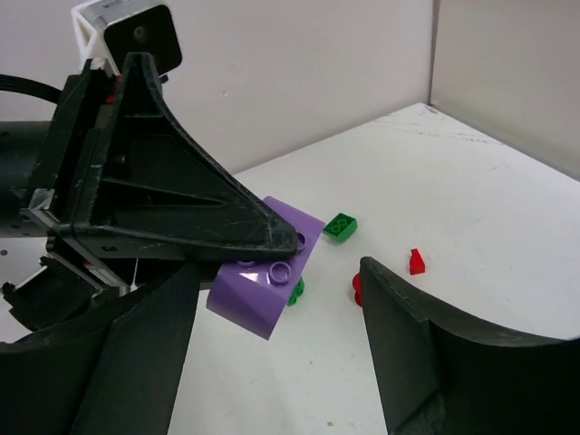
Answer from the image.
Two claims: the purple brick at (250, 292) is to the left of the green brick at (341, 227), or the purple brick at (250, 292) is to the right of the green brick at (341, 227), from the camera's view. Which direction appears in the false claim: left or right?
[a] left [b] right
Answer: b
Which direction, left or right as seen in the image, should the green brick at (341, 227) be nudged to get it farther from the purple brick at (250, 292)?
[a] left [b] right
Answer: b
